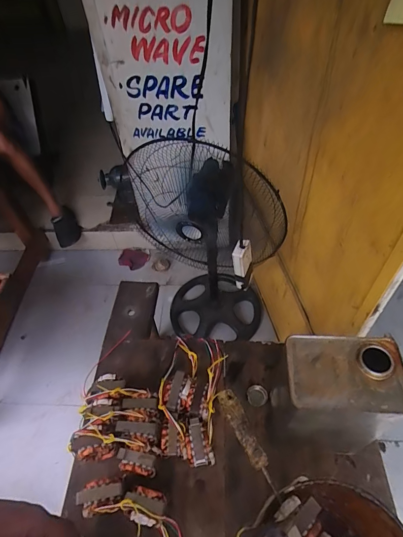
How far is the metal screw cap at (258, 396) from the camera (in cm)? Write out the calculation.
Edge pixels: (257, 384), (257, 407)
Actual size ~ 4.6 cm
Apparent size = 407 - 384 = 23 px
Focal length ~ 340 px
Distance = focal length * actual size / apparent size = 340 * 4.6 / 23 = 68.0 cm
